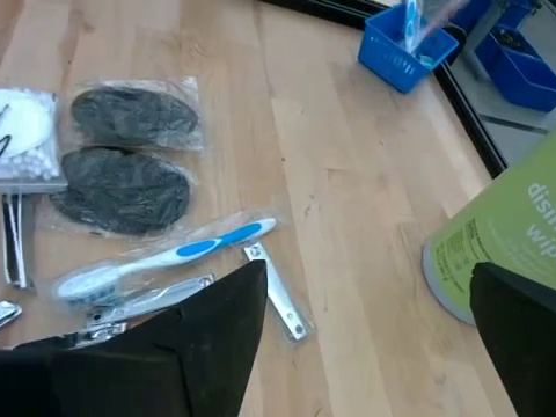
How far off are the gripper fingertips from the bagged toothbrush at pixel (167, 257)?
A. 101 mm
B. 194 mm
B
